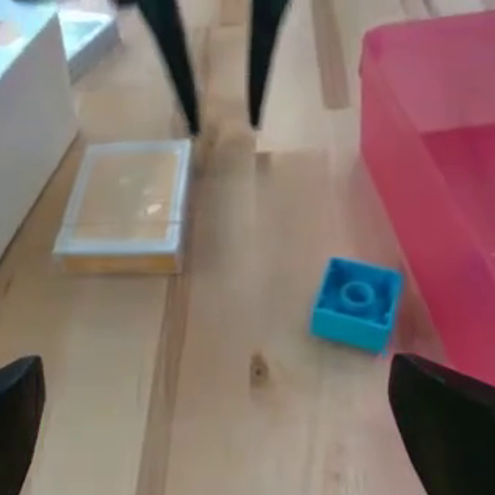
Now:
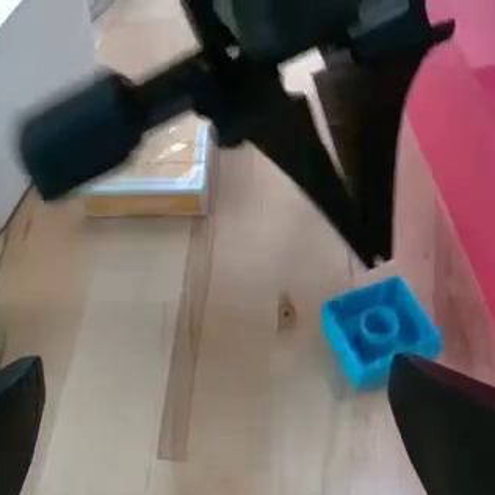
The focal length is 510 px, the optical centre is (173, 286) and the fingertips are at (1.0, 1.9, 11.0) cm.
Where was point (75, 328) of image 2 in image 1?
[53, 387]
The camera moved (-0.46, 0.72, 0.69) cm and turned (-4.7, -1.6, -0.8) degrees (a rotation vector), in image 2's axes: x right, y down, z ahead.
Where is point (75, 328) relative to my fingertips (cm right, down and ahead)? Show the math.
Same point in image 1: (53, 387)
Lens distortion: small
Corrected for the turn = (53, 387) rotated by (4.7, 1.6, 0.8) degrees = (68, 342)
Parallax in y = 342 - 328 = 14 px
Pixels from centre = 342 - 286 = 56 px
Depth = (focal length * move down - pixels from centre * move ahead) / parallax = (510 * 0.72 - 56 * 0.69) / 14 = (367.2 - 38.64) / 14 = 328.56 / 14 = 23.5 cm
Right of the camera = (x - centre x) * depth / focal length = (75 - 173) * 23.5 / 510 = -4.5 cm
Down from the camera = (y - centre y) * depth / focal length = (328 - 286) * 23.5 / 510 = 1.9 cm
Offset = (right, down, depth) - fingertips = (-4.5, 1.9, 23.5) - (1.0, 1.9, 11.0) = (-5.5, 0.0, 12.5) cm
Between the fingers? no
